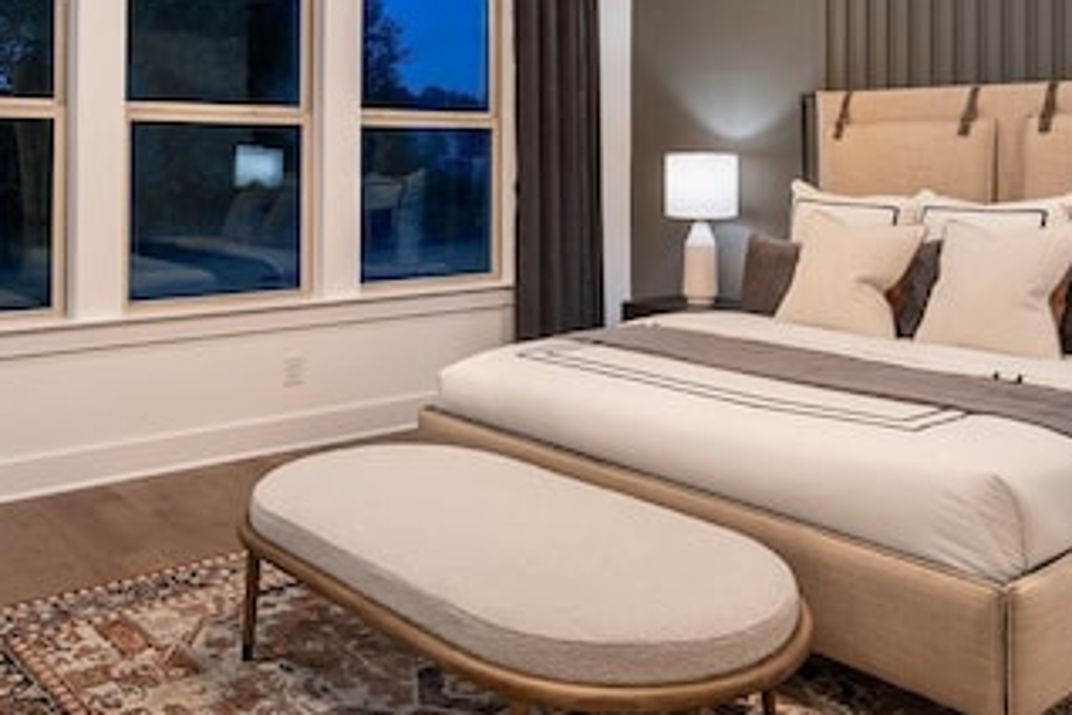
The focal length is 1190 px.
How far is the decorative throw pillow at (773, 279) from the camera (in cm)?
446.3
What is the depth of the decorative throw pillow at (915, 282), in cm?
400.8
